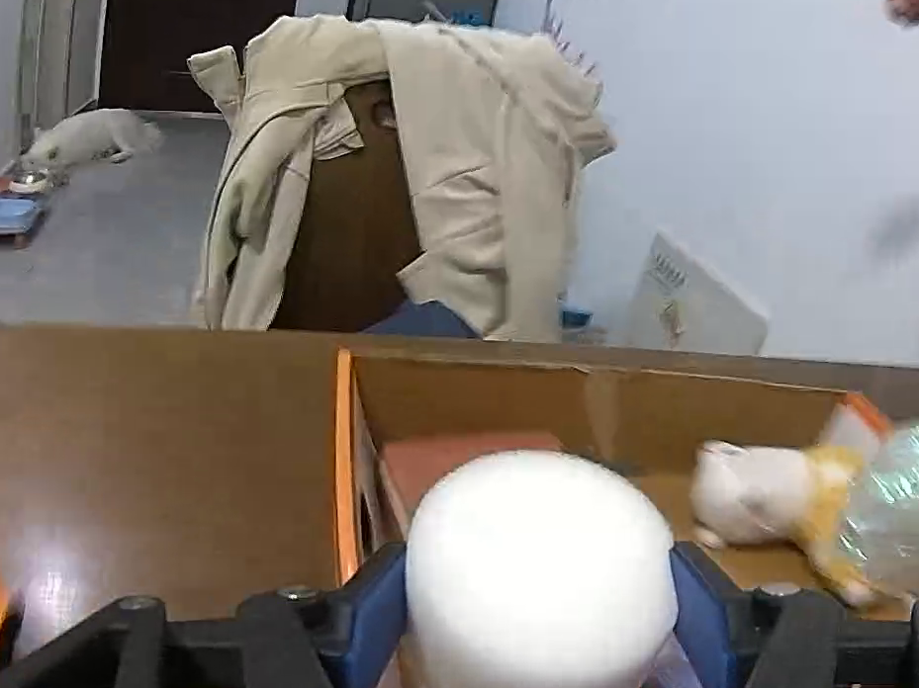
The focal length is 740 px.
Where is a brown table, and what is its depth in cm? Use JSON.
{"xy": [100, 440], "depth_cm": 36.0}
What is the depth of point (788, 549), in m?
0.417
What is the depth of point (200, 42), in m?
3.781
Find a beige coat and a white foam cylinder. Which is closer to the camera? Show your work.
Beige coat: pixel (436, 161), depth ≈ 98.8 cm
White foam cylinder: pixel (535, 593), depth ≈ 12.4 cm
Depths: 12.4 < 98.8
Closer to the camera: white foam cylinder
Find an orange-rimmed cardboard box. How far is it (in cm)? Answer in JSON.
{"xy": [344, 471], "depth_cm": 28.8}
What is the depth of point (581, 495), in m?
0.140
